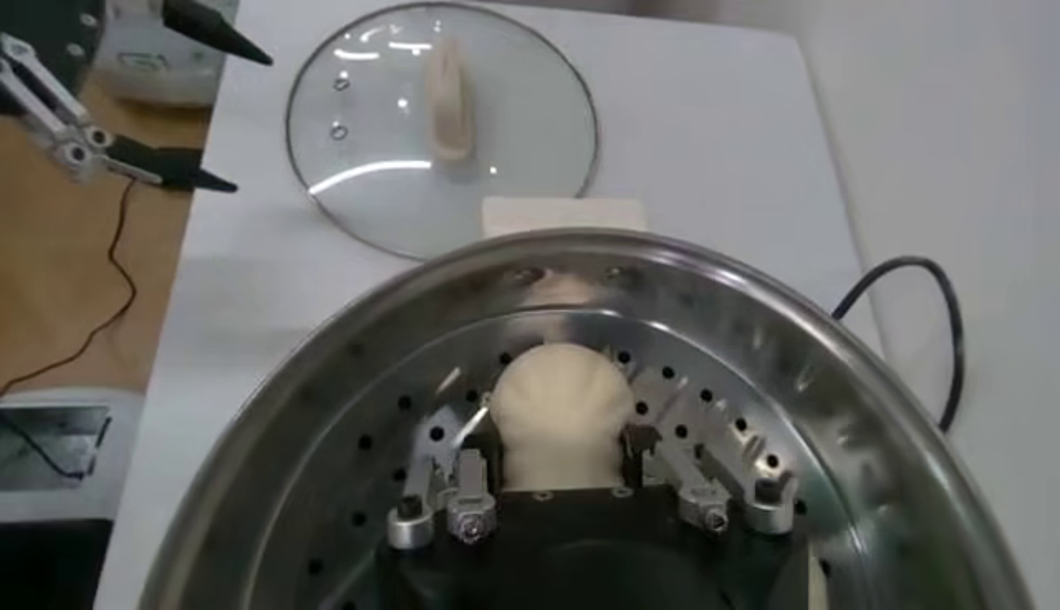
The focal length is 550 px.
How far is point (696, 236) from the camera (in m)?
0.479
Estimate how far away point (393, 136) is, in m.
0.481
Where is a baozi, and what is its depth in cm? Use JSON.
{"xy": [560, 415], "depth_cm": 22.3}
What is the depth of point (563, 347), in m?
0.239
